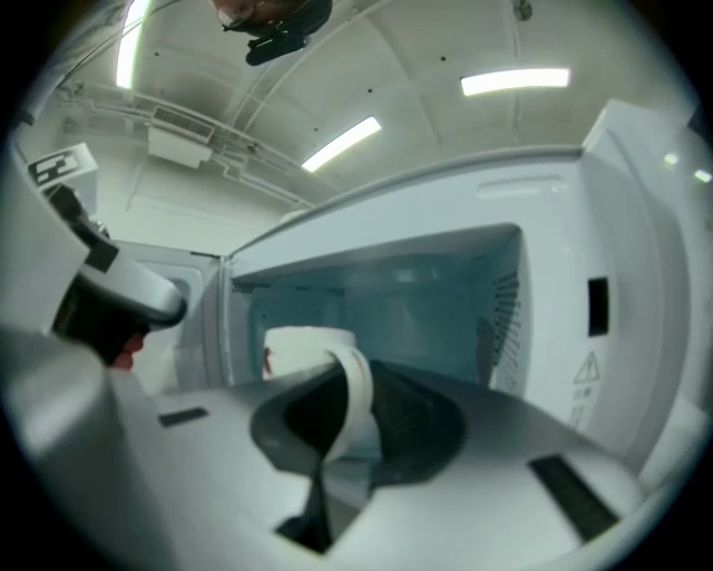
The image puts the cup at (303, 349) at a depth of 0.1 metres.
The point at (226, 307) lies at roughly 0.2 metres from the camera.
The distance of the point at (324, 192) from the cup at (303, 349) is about 4.3 metres.
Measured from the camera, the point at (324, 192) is 3.7 metres away.
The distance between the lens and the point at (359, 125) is 1.5 metres.
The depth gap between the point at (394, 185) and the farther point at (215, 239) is 2.1 metres.
